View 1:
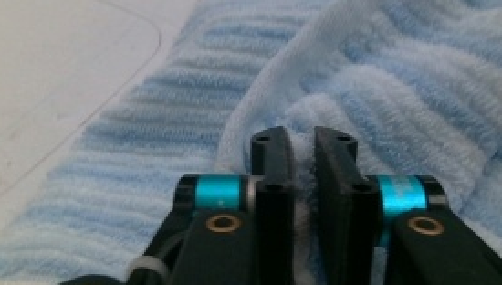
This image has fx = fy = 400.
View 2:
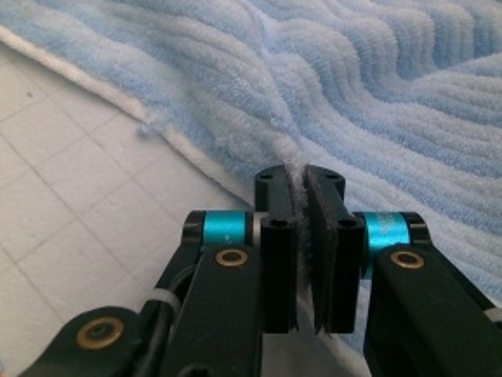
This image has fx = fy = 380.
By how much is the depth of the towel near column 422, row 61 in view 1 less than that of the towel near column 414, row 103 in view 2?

22 millimeters

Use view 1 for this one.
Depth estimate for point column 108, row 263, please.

98 millimeters

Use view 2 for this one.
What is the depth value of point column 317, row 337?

91 millimeters

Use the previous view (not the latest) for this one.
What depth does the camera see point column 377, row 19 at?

140 millimeters

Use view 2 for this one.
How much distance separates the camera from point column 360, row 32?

151 millimeters

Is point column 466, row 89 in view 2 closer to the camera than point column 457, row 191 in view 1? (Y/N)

N

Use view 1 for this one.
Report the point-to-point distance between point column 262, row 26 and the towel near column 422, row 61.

55 millimeters

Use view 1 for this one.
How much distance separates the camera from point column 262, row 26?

140 millimeters

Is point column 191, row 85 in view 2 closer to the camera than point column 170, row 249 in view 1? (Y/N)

N

